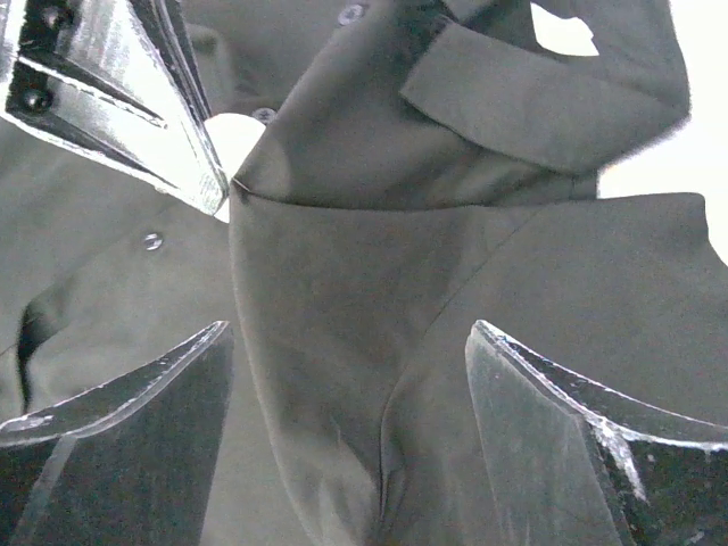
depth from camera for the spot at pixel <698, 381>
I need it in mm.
About 227 mm from the camera.
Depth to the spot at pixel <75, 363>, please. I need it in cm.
Estimated at 35.5 cm.
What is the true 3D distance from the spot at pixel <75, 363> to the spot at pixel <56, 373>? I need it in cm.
Roughly 1.9 cm in a straight line.
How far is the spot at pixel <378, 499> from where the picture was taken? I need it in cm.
Approximately 23.3 cm.
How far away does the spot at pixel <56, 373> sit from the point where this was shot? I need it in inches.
Around 14.1 in.
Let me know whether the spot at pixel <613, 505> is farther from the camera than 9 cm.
No.
